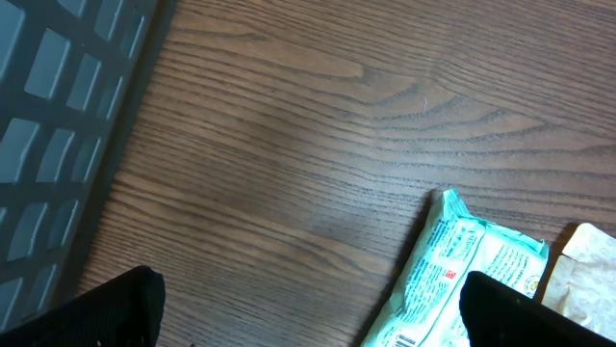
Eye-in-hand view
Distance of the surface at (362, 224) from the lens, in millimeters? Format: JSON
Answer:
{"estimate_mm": 213}
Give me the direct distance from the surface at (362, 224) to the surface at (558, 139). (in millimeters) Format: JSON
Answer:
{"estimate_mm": 148}
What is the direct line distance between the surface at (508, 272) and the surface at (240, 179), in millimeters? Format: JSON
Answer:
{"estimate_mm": 175}
